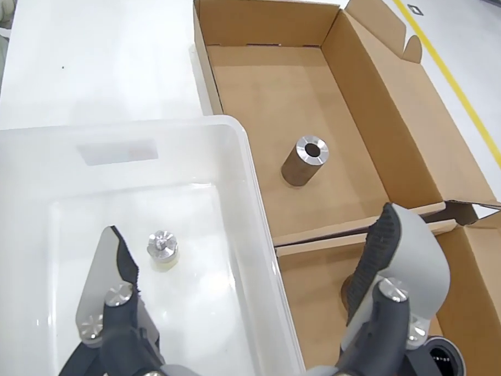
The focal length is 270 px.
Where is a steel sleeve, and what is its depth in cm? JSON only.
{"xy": [306, 160], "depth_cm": 27.8}
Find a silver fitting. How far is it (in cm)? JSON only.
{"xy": [162, 247], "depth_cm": 21.7}
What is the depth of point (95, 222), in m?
0.260
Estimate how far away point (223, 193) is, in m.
0.292
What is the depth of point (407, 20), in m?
1.787
